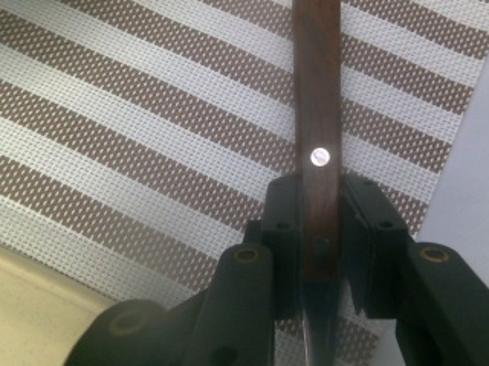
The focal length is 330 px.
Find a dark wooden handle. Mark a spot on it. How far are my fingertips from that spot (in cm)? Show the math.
Where the fingertips would meet: at (316, 202), depth: about 11.2 cm
Dark wooden handle: at (315, 72), depth: about 8.7 cm
Forward = object depth - fingertip depth = 8.7 - 11.2 = -2.5 cm
Right of the fingertips: about -0.2 cm
Down from the fingertips: about -3.5 cm
Total distance = sqrt(forward^2 + right^2 + down^2) = sqrt((-2.5)^2 + (-0.2)^2 + (-3.5)^2) = 4.3 cm
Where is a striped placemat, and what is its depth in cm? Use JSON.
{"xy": [132, 127], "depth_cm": 11.1}
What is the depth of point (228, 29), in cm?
11.7
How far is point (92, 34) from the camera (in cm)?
11.5
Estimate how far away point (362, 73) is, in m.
0.12
